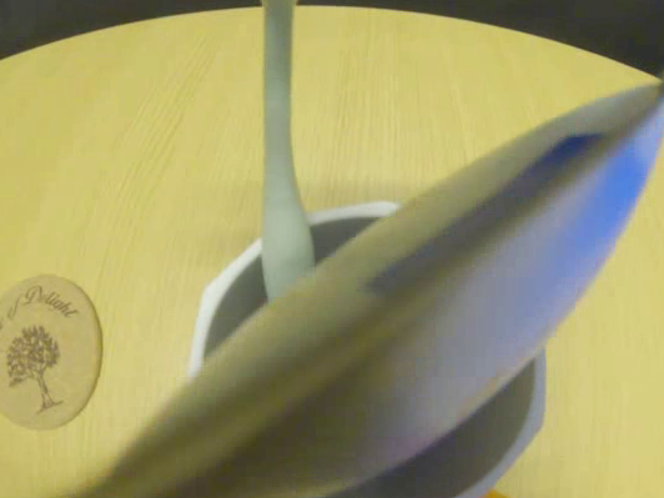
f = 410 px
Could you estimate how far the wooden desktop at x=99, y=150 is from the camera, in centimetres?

22.0

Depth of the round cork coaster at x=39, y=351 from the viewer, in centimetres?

15.9

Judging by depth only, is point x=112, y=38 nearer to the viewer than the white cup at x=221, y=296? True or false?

false

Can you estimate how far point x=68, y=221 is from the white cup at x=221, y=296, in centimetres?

17.9

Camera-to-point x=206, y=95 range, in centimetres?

23.8

